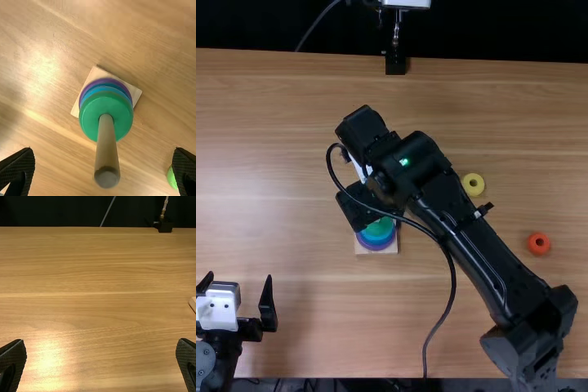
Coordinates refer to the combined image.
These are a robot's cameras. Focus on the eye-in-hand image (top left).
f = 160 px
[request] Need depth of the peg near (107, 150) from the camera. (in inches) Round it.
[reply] Around 4 inches.
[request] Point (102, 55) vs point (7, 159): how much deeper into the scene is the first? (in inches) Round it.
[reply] Around 7 inches.
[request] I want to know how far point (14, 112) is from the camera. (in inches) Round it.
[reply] Around 11 inches.
